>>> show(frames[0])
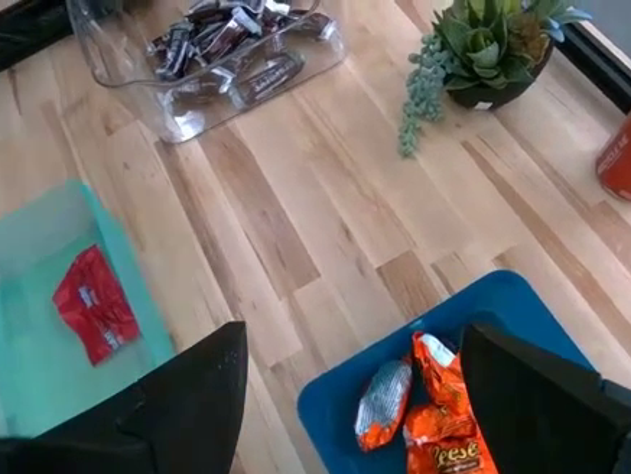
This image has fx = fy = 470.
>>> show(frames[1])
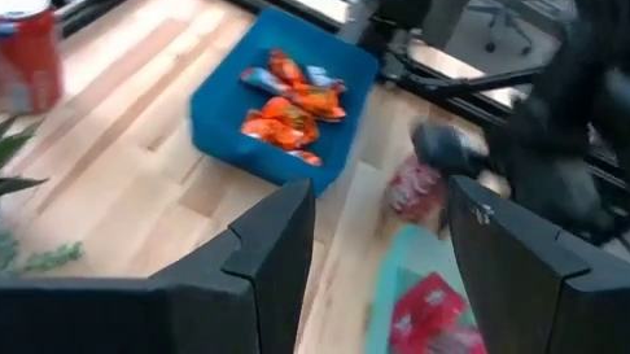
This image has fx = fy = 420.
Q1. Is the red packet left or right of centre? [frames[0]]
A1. left

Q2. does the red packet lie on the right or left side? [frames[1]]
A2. right

